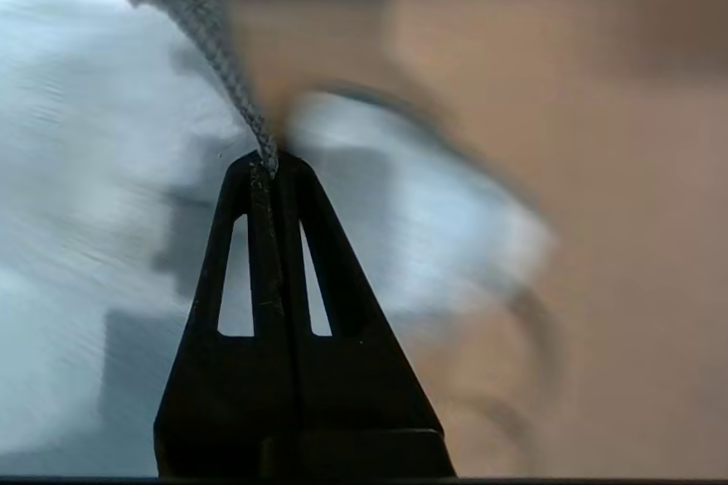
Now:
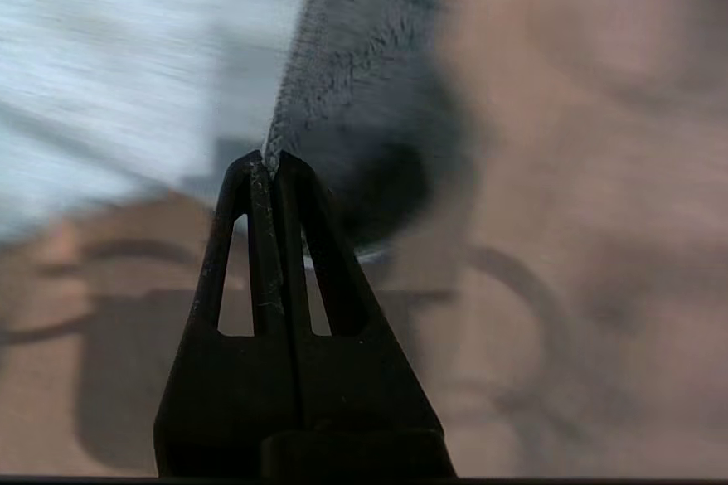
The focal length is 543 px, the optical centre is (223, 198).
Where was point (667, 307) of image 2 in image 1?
out of view
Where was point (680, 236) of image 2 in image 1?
out of view
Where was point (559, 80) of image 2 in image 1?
out of view
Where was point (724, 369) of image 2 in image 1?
out of view
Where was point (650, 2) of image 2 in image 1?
out of view
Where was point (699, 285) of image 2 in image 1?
out of view
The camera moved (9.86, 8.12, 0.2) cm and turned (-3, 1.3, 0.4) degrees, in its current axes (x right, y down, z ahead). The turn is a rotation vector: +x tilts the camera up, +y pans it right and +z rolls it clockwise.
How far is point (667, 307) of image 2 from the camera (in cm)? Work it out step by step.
Match in image 1: out of view, so can't triangulate
Depth by eye ≈ 19.1 cm
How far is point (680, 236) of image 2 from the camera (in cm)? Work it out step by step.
Match in image 1: out of view, so can't triangulate
Depth by eye ≈ 18.1 cm
